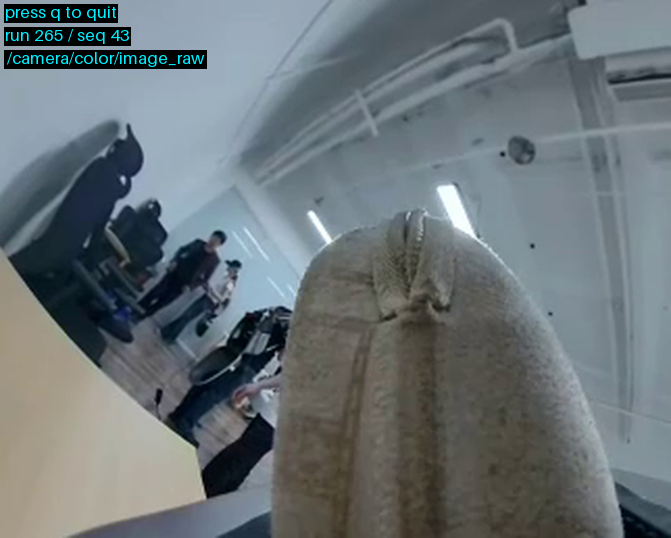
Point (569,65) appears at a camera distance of 151cm.
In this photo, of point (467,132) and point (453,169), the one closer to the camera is point (467,132).
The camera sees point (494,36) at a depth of 147cm.
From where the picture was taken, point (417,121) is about 326cm away.
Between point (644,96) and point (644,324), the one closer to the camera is point (644,96).
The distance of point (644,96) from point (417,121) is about 245cm.
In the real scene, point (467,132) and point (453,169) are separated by 52cm, point to point.
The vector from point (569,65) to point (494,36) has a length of 58cm.
